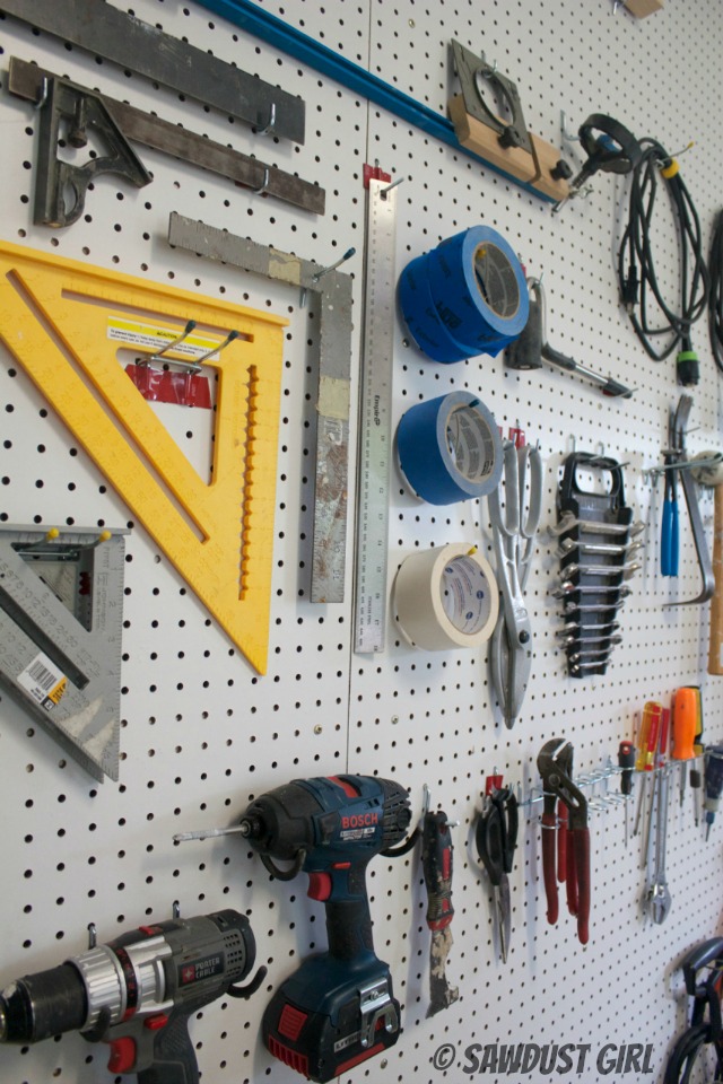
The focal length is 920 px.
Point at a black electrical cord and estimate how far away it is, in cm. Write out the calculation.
Position in the image: (643, 260)
Edge pixels: (652, 140), (681, 382)
Size in the image = √((681 − 652)² + (382 − 140)²) = 244 px
True size ≈ 34.8 cm
Depth = focal length × true size / size in the image = 920 × 34.8 / 244 = 131.2 cm
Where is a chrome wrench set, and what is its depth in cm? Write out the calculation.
Position in the image: (592, 560)
Edge pixels: (588, 675), (597, 456)
Size in the image = √((597 − 588)² + (675 − 456)²) = 219 px
True size ≈ 27.0 cm
Depth = focal length × true size / size in the image = 920 × 27.0 / 219 = 113.4 cm
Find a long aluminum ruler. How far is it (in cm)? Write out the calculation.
Position in the image: (374, 420)
Edge pixels: (367, 650), (381, 183)
Size in the image = √((381 − 367)² + (650 − 183)²) = 467 px
True size ≈ 44.7 cm
Depth = focal length × true size / size in the image = 920 × 44.7 / 467 = 88.1 cm
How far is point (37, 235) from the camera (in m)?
0.69
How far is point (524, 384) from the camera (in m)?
1.06
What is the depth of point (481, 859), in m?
0.97
